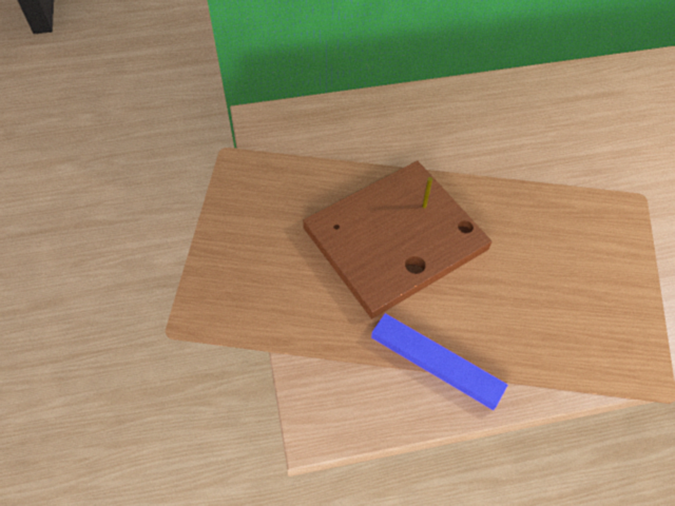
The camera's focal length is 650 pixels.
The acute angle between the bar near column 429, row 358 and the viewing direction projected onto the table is 58°.
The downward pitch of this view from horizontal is 58°.
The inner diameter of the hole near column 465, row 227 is 2 centimeters.
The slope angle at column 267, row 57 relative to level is 90°.
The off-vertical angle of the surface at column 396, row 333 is 90°.
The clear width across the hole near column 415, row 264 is 3 centimeters.
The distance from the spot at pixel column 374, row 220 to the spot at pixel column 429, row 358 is 20 centimeters.
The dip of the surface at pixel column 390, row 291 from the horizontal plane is 0°.
